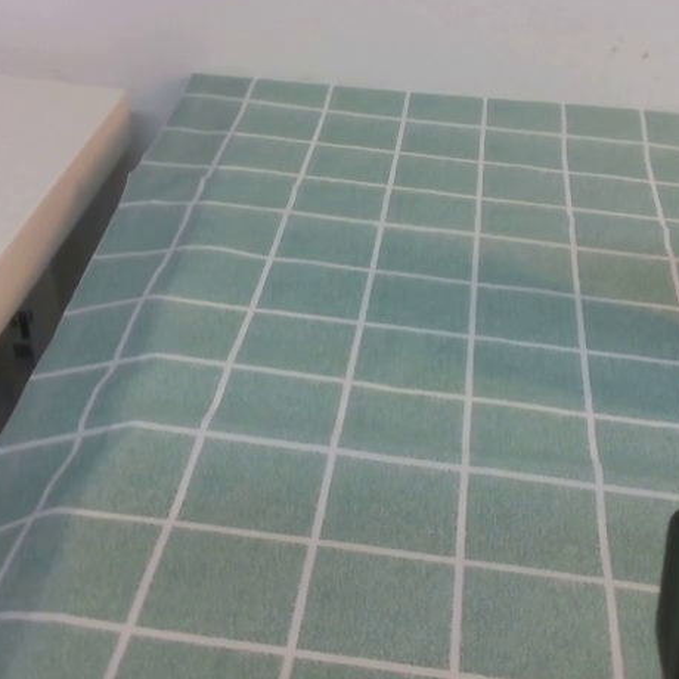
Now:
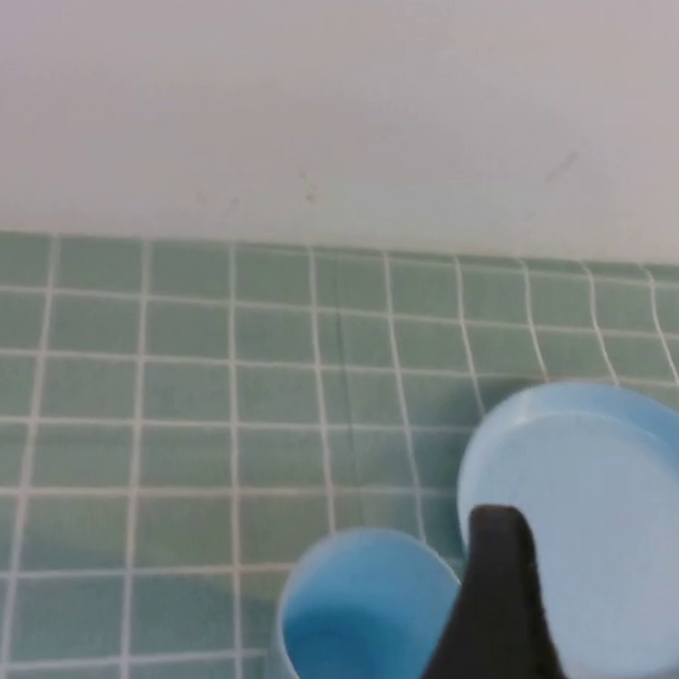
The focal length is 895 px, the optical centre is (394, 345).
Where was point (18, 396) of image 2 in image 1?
[463, 183]
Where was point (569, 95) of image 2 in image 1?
out of view
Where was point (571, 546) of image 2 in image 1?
out of view
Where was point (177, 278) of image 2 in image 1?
[593, 127]
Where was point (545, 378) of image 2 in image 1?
out of view
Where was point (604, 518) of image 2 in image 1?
out of view
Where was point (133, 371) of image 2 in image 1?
[560, 178]
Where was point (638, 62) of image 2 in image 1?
out of view
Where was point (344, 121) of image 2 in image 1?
out of view
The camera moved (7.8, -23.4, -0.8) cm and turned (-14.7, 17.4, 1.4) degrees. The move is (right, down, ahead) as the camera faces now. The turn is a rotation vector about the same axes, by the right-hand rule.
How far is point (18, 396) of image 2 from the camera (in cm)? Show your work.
In image 1: (463, 183)
Lens distortion: small
Corrected for the turn = (463, 183) rotated by (14.7, -17.4, -1.4) degrees = (172, -79)
Parallax in y = -79 - 396 = -475 px
Pixels from centre = -79 - 345 = -424 px
Depth = (focal length · move down - pixels from centre · move ahead) / parallax = (895 · (-23.4) - (-424) · (-0.8)) / (-475) = (-20943 - 339.2) / (-475) = -21282.2 / (-475) = 44.8 cm
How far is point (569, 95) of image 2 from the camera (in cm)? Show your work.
In image 1: out of view, so can't triangulate
Depth by eye ≈ 50.7 cm
